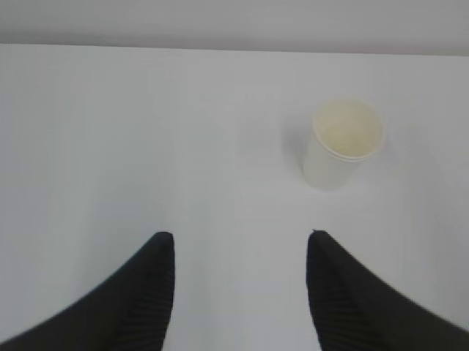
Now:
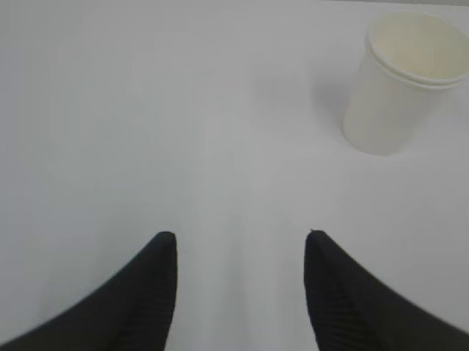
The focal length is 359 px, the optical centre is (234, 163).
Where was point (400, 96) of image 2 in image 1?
[333, 161]
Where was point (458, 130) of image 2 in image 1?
[386, 168]
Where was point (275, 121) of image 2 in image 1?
[256, 161]
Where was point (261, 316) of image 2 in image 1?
[242, 299]
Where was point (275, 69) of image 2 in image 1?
[259, 117]
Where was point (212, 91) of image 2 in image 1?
[212, 136]
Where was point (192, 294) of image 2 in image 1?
[199, 285]
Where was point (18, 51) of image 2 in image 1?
[67, 103]
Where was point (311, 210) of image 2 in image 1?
[278, 229]
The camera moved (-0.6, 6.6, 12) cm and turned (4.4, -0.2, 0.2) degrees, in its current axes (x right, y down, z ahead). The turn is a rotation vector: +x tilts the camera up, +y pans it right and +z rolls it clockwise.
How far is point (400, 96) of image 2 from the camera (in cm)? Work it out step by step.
Same point in image 1: (333, 161)
Lens distortion: small
Corrected for the turn = (333, 161) rotated by (-4.4, 0.2, -0.2) degrees = (335, 188)
Parallax in y = 188 - 96 = 92 px
Pixels from centre = 188 - 163 = 25 px
Depth = (focal length * move down - pixels from centre * move ahead) / parallax = (359 * 6.6 - 25 * 12) / 92 = (2369.4 - 300) / 92 = 2069.4 / 92 = 22.5 cm
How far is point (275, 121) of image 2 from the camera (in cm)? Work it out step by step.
Same point in image 1: (256, 161)
Lens distortion: small
Corrected for the turn = (256, 161) rotated by (-4.4, 0.2, -0.2) degrees = (257, 189)
Parallax in y = 189 - 121 = 68 px
Pixels from centre = 189 - 163 = 26 px
Depth = (focal length * move down - pixels from centre * move ahead) / parallax = (359 * 6.6 - 26 * 12) / 68 = (2369.4 - 312) / 68 = 2057.4 / 68 = 30.3 cm
